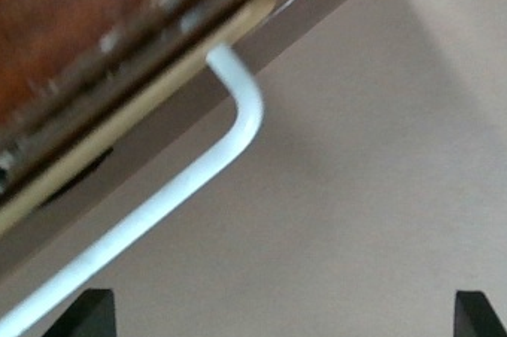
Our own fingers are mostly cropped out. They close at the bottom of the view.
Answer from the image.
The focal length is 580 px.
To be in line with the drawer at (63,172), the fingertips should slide 7.0 centimetres left.
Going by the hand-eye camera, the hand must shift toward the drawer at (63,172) up.
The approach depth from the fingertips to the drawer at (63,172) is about 1.9 centimetres.
